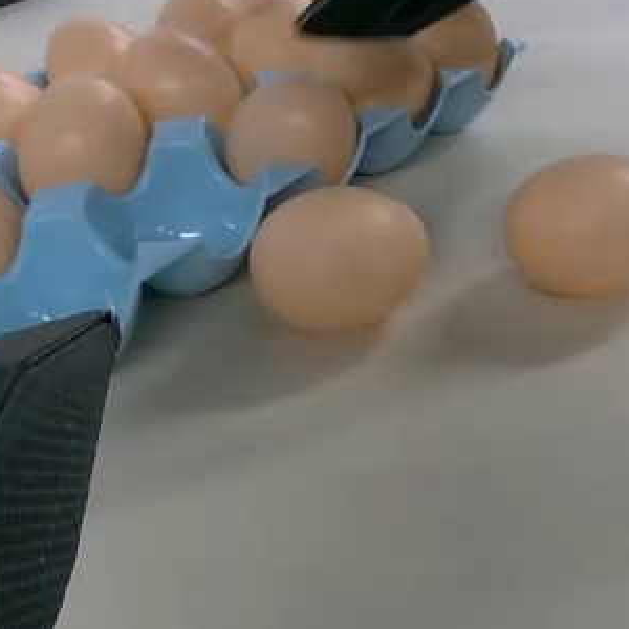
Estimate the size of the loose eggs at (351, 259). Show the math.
True size ≈ 4.8 cm
Edges: (250, 259), (428, 259)
Size in the image = 428 - 250 = 178 px
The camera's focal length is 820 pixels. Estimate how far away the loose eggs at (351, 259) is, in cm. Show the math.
Depth = focal length · true size / size in the image = 820 · 4.8 / 178 = 22.1 cm
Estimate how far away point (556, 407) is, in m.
0.202
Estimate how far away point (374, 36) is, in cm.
22.0
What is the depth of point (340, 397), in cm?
21.0
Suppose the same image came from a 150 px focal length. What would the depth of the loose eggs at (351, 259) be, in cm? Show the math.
Depth = focal length · true size / size in the image = 150 · 4.8 / 178 = 4.0 cm
